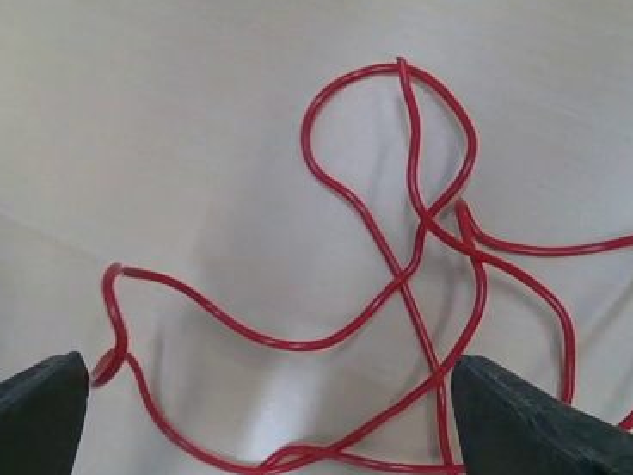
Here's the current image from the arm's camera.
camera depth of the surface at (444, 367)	7.8 in
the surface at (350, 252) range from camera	8.1 in
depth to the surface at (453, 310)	7.9 in
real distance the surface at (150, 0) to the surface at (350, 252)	4.1 in
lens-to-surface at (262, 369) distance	8.1 in
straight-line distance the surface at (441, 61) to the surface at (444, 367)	3.6 in
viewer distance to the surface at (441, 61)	8.2 in
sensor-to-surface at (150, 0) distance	8.7 in
